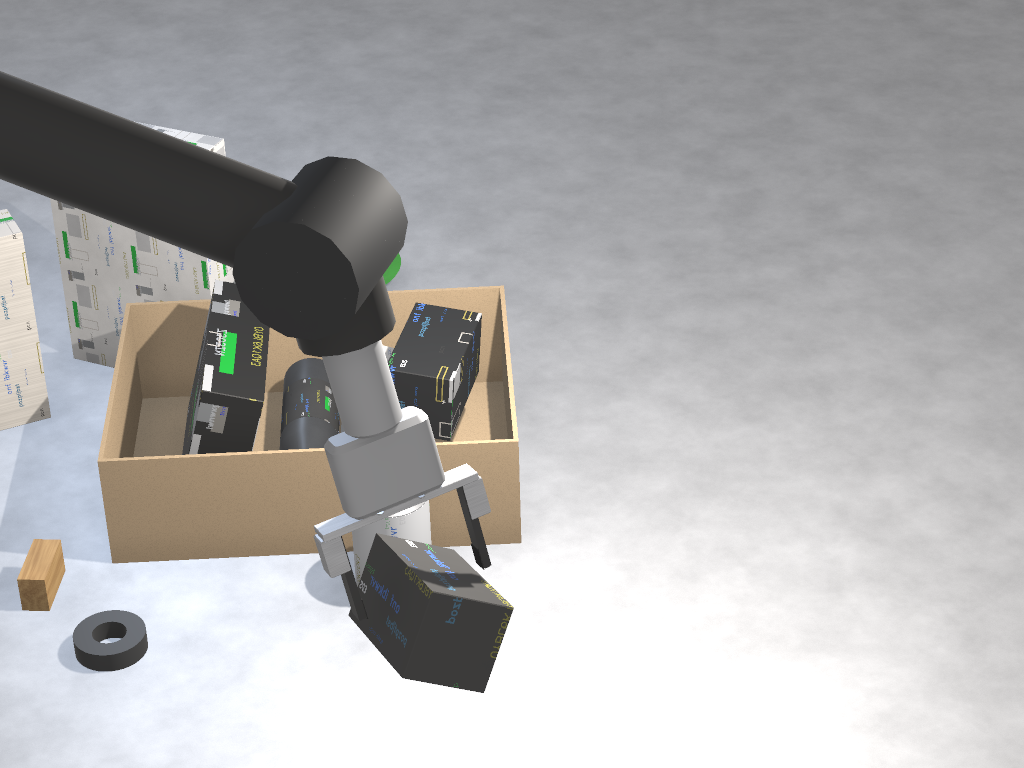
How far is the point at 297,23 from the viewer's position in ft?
11.048

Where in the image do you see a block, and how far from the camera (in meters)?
[41, 575], 2.183 meters

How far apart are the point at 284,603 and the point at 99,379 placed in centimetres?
47.4

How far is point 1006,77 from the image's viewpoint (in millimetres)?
3150

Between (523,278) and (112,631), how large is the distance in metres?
0.766

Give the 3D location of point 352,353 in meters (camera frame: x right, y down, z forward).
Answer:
(-0.116, -0.022, 1.676)

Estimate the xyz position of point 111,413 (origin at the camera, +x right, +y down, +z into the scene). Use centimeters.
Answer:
(-39.3, 2.9, 226.9)

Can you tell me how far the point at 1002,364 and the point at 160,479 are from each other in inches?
36.78

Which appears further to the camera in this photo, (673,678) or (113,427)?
(113,427)

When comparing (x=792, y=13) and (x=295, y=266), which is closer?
(x=295, y=266)

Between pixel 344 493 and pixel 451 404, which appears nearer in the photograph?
pixel 344 493

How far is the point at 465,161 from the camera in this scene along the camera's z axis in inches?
117.18

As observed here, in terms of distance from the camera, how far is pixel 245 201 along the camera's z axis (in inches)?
64.31

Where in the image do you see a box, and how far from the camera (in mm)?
(431, 613), 1715 mm

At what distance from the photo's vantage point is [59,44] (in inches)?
130.90

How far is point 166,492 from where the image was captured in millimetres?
2217

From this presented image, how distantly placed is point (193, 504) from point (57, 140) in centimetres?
65.5

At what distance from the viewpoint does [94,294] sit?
2.523m

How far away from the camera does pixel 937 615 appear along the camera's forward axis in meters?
2.157
